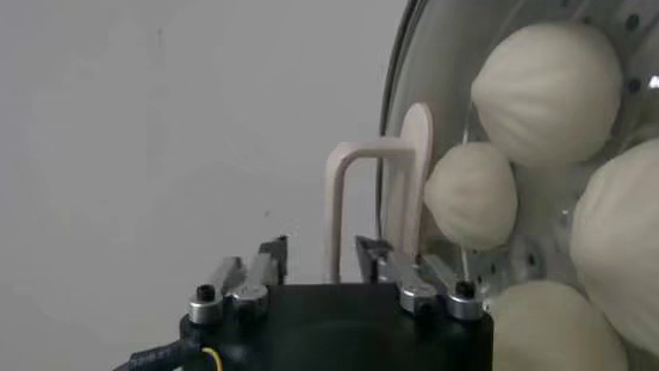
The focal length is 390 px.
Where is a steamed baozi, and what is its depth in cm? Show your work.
Location: (546, 84)
Opposite edges: (545, 24), (545, 165)
Apparent span = 165 - 24 = 141 px
Actual span ~ 7.0 cm
Distance = focal length * actual span / apparent span = 390 * 7.0 / 141 = 19.4 cm
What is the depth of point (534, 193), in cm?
24.6
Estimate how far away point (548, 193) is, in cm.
23.5
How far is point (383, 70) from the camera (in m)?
0.50
